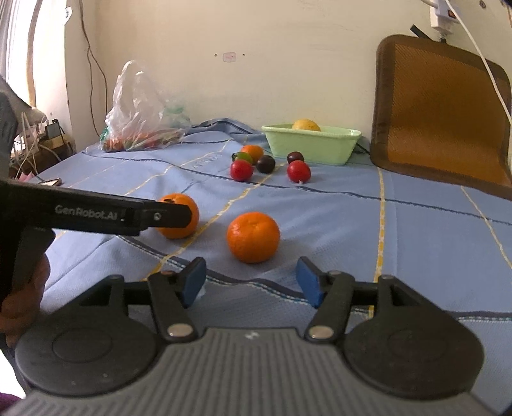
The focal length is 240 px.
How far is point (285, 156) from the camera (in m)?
0.40
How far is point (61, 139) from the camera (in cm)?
59.9
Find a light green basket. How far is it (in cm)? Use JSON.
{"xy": [329, 146], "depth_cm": 35.2}
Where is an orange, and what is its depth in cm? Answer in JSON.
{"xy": [253, 236], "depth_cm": 16.2}
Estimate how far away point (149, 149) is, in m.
0.50
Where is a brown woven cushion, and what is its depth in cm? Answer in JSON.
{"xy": [441, 124], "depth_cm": 35.4}
